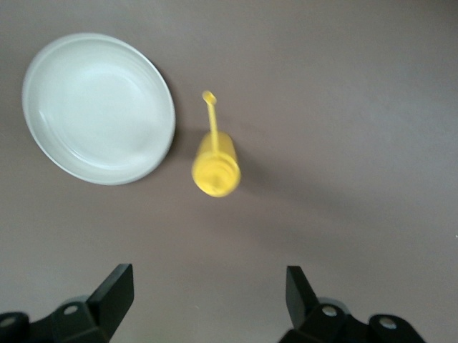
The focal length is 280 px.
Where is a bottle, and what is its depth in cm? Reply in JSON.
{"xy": [216, 161], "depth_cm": 27.7}
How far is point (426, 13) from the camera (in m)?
0.378
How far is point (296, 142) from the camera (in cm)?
42.1
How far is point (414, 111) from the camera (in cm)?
41.7
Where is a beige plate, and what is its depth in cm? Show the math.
Location: (99, 107)
Opposite edges: (54, 162), (143, 54)
Span in the image = √((143 − 54)² + (162 − 54)²) = 140 px
Physical span ≈ 20.0 cm
Distance from the camera = focal length × physical span ÷ span in the image = 280 × 20.0 ÷ 140 = 40.0 cm
